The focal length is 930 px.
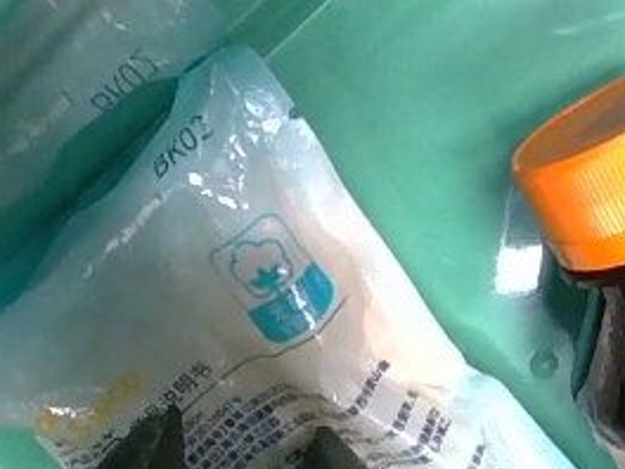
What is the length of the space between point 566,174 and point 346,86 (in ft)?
0.15

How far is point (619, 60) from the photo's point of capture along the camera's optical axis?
148 mm

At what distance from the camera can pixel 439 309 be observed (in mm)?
163

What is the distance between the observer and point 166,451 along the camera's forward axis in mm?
131

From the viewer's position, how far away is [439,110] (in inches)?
6.05

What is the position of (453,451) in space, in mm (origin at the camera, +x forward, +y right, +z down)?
(144, 22, 34)

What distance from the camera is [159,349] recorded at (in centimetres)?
14.4

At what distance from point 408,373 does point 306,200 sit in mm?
31

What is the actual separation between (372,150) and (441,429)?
47 mm

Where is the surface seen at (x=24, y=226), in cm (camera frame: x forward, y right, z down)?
(13.3, -4.2, -0.1)

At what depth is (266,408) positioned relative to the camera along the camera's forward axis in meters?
0.15

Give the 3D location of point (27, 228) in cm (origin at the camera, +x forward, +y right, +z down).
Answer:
(13.5, -4.2, -0.1)

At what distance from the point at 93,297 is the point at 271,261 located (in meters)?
0.03

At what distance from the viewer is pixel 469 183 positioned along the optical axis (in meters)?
0.16

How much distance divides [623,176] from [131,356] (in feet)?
0.25

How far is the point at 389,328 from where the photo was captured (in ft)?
0.47

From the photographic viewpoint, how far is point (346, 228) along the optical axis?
0.14 metres

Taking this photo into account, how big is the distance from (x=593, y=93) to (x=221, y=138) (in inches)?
2.34
